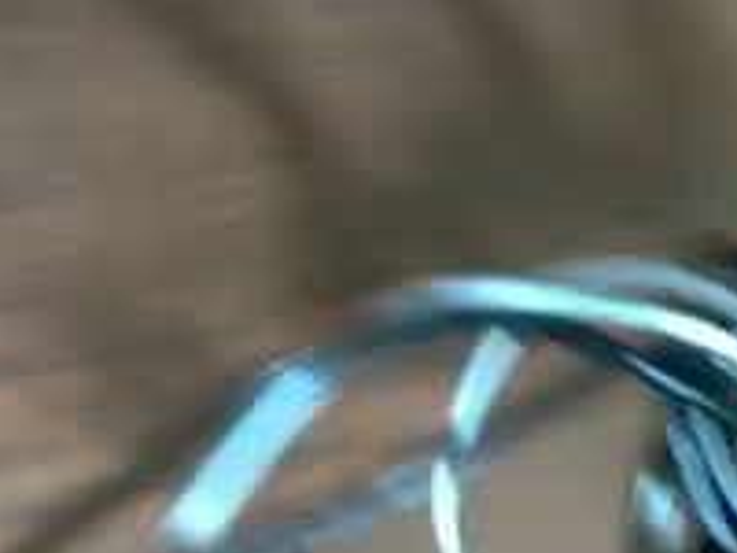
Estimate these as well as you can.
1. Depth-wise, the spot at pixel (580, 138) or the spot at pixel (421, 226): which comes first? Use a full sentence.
Between the spot at pixel (580, 138) and the spot at pixel (421, 226), the one more in the foreground is the spot at pixel (421, 226).
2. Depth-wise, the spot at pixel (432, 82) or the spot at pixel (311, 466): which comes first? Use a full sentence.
Between the spot at pixel (432, 82) and the spot at pixel (311, 466), the one more in the foreground is the spot at pixel (311, 466).
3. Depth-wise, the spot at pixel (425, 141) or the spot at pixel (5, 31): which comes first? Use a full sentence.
Between the spot at pixel (425, 141) and the spot at pixel (5, 31), the one more in the foreground is the spot at pixel (5, 31).
